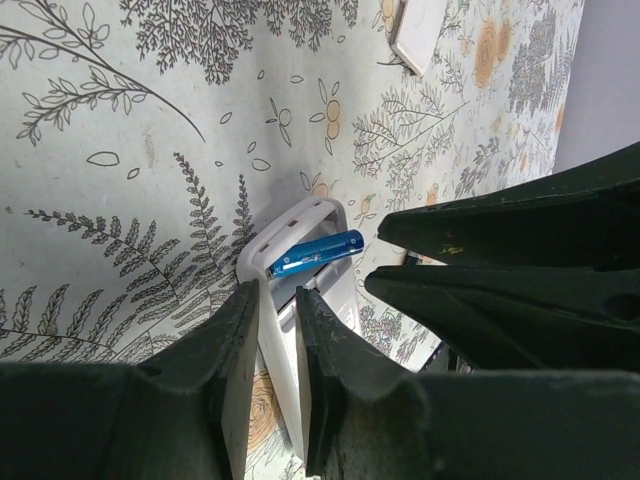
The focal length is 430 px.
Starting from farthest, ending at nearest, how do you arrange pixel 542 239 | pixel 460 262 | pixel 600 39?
1. pixel 600 39
2. pixel 460 262
3. pixel 542 239

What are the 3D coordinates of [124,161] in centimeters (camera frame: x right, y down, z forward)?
(-5.3, -2.1, 11.2)

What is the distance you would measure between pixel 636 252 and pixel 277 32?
0.461 feet

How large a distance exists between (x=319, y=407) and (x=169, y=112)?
90mm

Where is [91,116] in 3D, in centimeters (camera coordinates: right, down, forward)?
(-5.7, -3.1, 10.2)

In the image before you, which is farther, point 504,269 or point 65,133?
point 504,269

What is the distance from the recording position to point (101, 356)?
11.9cm

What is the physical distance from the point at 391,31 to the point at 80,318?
0.184 m

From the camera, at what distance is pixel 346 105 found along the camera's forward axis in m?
0.192

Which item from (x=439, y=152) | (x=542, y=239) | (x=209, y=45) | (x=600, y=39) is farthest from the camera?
(x=600, y=39)

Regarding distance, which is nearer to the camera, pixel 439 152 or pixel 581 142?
pixel 439 152

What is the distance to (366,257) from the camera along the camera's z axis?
24.1cm

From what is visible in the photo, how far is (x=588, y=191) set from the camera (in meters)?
0.140

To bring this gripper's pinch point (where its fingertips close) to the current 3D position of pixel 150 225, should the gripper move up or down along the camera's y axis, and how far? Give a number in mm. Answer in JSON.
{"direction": "up", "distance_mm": 25}

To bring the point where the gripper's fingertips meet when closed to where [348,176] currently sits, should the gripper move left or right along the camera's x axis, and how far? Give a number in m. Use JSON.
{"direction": "right", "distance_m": 0.027}

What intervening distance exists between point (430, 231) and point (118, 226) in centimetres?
11.3

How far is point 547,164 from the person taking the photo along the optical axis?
62.6cm

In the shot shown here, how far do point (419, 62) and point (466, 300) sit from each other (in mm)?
137

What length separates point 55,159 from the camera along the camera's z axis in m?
0.097

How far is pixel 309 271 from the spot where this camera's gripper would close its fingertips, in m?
0.025

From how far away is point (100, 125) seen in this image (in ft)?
0.342

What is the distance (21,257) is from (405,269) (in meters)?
0.117

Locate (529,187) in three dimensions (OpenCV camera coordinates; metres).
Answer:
(0.072, -0.018, 0.154)

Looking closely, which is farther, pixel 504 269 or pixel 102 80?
pixel 504 269

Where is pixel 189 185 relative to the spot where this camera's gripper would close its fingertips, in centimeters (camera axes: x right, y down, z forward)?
(-2.7, -3.7, -1.7)

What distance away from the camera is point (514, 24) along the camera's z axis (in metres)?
0.363

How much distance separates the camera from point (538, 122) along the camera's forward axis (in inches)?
20.34
